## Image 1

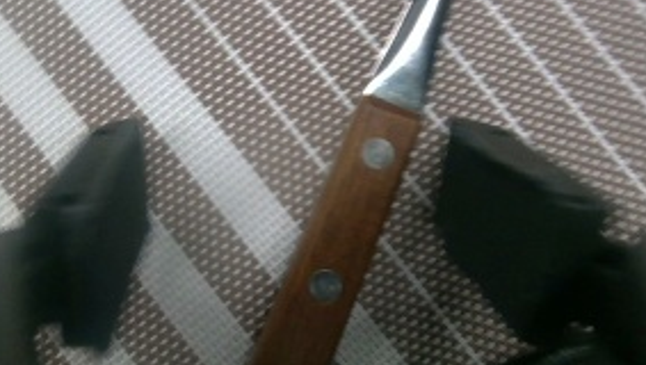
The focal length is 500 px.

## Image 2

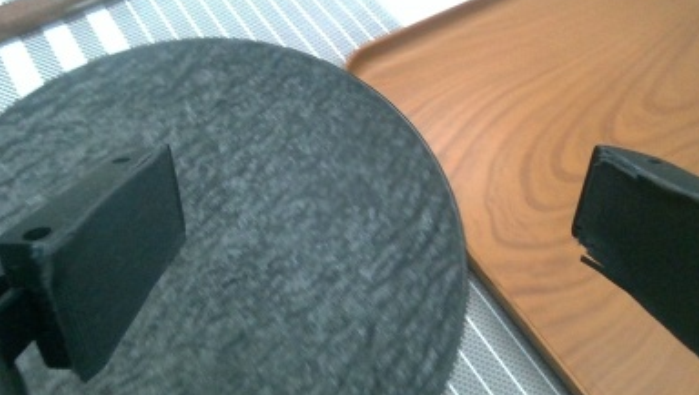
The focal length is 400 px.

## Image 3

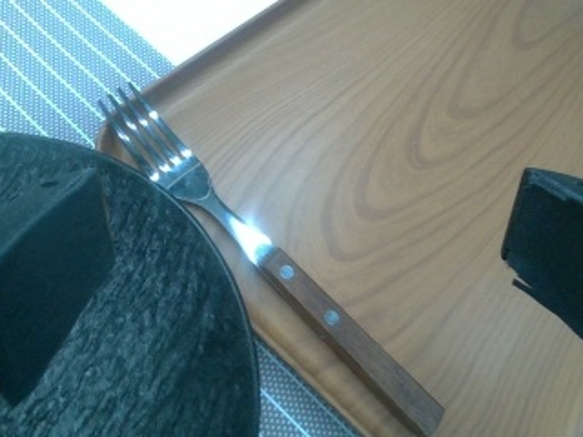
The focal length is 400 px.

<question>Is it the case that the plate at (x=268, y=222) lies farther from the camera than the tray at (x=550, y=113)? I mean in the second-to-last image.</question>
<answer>No</answer>
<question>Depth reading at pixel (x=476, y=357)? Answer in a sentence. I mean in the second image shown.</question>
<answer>Pixel (x=476, y=357) is at a depth of 173 mm.</answer>
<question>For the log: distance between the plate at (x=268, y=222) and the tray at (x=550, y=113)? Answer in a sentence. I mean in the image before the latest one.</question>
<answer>The distance from the plate at (x=268, y=222) to the tray at (x=550, y=113) is 179 mm.</answer>
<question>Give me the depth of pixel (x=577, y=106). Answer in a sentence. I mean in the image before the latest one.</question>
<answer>Pixel (x=577, y=106) sits 241 mm from the camera.</answer>
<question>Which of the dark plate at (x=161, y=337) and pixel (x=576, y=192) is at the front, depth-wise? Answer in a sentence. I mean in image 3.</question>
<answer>From the camera's viewpoint, the closer of the dark plate at (x=161, y=337) and pixel (x=576, y=192) is pixel (x=576, y=192).</answer>
